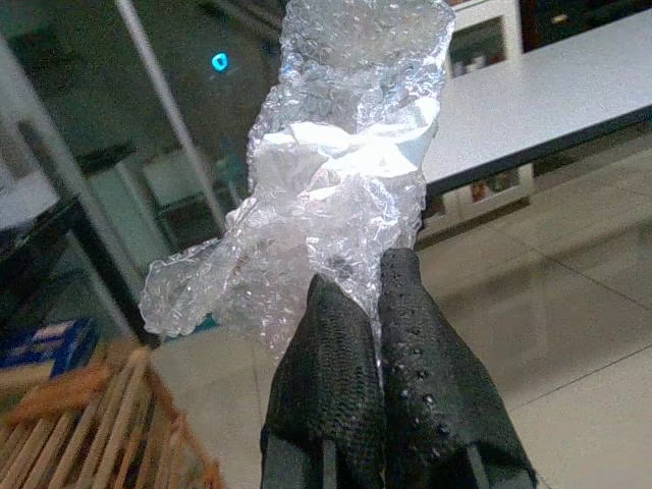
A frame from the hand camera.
the spot at <259, 160> vs the spot at <338, 306> nearer:
spot at <338, 306>
the spot at <557, 127> observed depth (millimetres):
586
depth to the spot at <379, 275> (millimetres):
87
the spot at <438, 48> range from camera (millimetres):
128
the spot at <259, 275> z-depth (millimetres):
118
